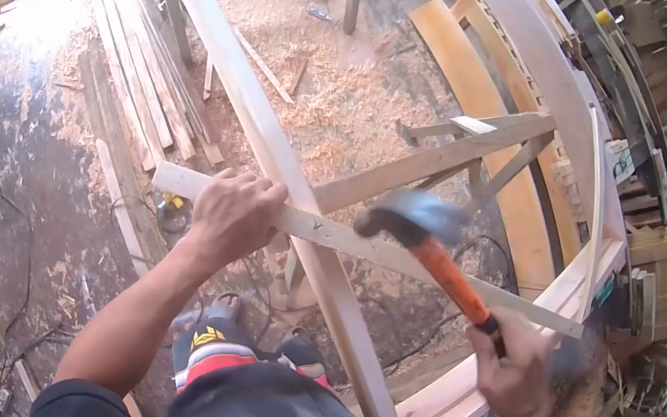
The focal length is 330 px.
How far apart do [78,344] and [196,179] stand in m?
0.234

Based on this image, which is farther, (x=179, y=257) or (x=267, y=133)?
(x=267, y=133)

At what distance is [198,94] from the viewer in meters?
1.308

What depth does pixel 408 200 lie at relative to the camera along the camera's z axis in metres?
0.263

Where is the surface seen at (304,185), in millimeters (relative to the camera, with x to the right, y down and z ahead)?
(-36, -29, 417)

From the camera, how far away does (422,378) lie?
1470 mm

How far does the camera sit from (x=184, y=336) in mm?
670

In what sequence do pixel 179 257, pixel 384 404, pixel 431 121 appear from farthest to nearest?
1. pixel 431 121
2. pixel 384 404
3. pixel 179 257

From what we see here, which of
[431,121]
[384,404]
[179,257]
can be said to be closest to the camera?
[179,257]

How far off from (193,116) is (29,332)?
4.242ft

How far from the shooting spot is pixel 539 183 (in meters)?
1.701

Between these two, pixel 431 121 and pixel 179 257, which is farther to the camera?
pixel 431 121

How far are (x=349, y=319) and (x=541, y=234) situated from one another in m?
1.674

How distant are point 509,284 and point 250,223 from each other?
1886mm

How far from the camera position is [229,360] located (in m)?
0.533

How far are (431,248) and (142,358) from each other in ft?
0.984

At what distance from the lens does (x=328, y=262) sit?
0.407 m

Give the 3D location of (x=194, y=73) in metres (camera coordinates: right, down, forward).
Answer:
(-0.639, -0.677, 1.380)

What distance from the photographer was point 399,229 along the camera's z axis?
0.272 m

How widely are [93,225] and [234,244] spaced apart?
1.197 meters

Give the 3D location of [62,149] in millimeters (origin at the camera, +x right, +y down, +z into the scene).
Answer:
(-1241, -316, 1116)

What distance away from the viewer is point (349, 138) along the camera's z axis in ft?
5.035
